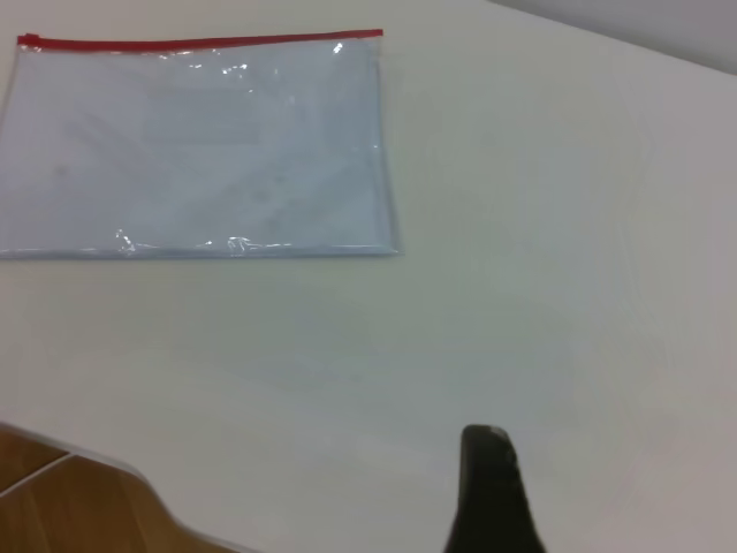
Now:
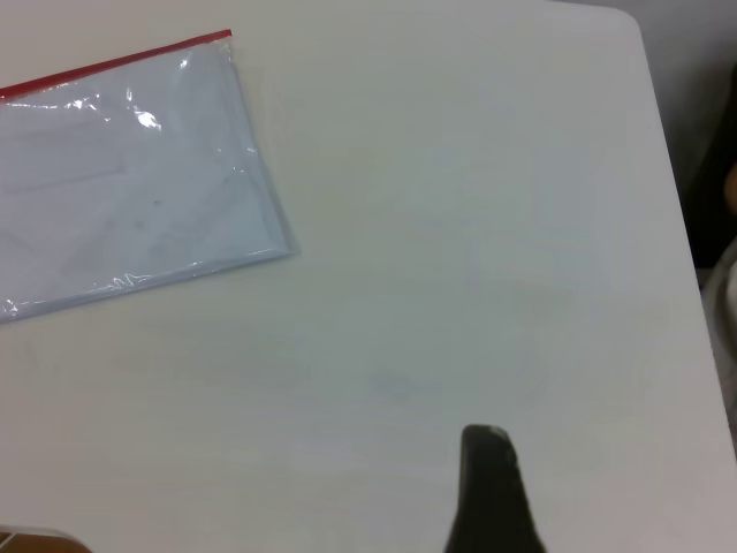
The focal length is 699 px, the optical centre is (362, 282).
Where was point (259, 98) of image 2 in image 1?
[396, 101]
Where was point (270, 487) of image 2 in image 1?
[332, 472]
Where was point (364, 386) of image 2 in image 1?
[441, 399]
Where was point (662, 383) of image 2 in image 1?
out of view
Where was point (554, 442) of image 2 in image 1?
[619, 502]
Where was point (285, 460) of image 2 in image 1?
[351, 450]
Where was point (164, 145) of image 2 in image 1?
[298, 126]
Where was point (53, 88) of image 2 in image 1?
[208, 50]
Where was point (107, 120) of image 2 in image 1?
[251, 91]
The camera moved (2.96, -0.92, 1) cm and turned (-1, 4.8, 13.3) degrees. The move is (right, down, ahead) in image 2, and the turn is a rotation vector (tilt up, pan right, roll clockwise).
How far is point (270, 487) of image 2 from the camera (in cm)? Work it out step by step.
Match in image 1: (332, 472)
Lens distortion: small
With the camera's turn undone = (332, 472) rotated by (1, -4.8, -13.3) degrees = (317, 468)
Disparity in x = 317 - 270 = 47 px
Pixels from centre = 317 - 362 = -45 px
Depth = (focal length * move right - pixels from centre * move ahead) / disparity = (699 * 2.96 - (-45) * 1) / 47 = (2069.04 - (-45)) / 47 = 2114.04 / 47 = 45.0 cm
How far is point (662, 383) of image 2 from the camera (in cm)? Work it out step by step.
Match in image 1: out of view, so can't triangulate
Estimated depth ≈ 51.5 cm
